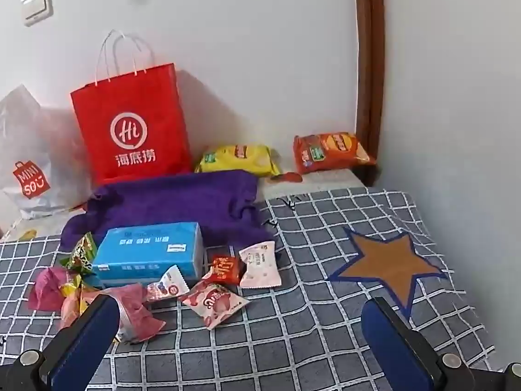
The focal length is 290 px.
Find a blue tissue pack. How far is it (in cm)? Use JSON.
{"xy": [131, 255], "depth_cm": 37.0}
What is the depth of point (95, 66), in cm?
54.1
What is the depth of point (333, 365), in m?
0.264
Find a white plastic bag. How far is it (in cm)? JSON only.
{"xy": [39, 165], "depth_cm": 51.4}
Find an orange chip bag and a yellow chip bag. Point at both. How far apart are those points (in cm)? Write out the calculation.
Orange chip bag: at (326, 150), depth: about 64.8 cm
Yellow chip bag: at (254, 159), depth: about 64.1 cm
Offset across the image: about 17.6 cm
Depth offset = 64.8 - 64.1 = 0.7 cm
Total distance = sqrt(offset across the image^2 + depth offset^2) = sqrt(17.6^2 + 0.7^2) = 17.6 cm
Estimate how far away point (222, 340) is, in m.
0.309
